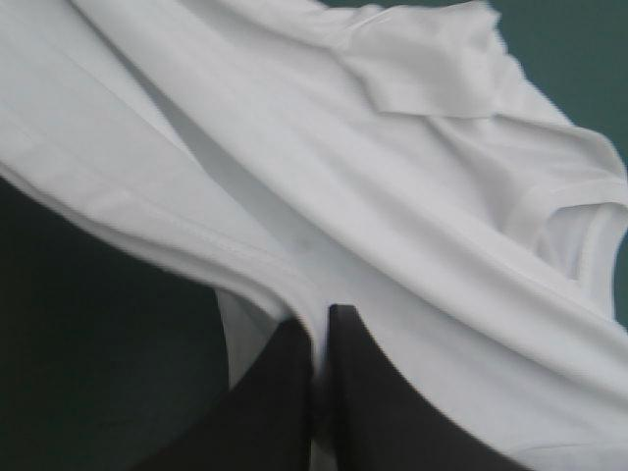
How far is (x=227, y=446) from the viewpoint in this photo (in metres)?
0.06

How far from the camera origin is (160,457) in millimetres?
62

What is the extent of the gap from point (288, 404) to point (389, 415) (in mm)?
16

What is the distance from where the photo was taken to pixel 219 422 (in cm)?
7.1

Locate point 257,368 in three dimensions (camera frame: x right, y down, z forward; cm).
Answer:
(-1.0, 2.8, 8.8)

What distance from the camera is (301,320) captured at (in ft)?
0.35

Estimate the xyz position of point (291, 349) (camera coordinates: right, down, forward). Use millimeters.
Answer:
(-4, 27, 94)

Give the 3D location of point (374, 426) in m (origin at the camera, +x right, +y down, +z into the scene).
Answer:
(0.009, 0.030, 0.069)

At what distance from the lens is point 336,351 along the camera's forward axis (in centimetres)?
9.7

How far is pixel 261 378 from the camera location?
0.09 metres

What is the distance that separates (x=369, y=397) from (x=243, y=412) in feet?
0.07

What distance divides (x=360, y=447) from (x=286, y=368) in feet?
0.09

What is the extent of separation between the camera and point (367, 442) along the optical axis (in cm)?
6.5

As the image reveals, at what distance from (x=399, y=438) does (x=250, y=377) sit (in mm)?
30

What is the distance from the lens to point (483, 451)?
0.06 meters

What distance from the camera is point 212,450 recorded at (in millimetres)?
63
